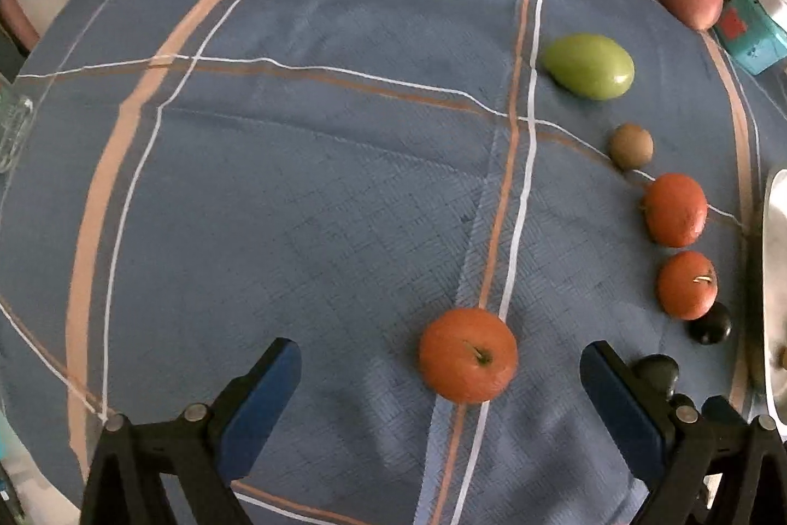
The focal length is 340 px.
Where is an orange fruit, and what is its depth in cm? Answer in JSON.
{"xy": [468, 355], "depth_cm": 10.6}
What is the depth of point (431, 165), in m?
0.144
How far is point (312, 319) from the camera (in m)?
0.125
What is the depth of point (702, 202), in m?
0.129
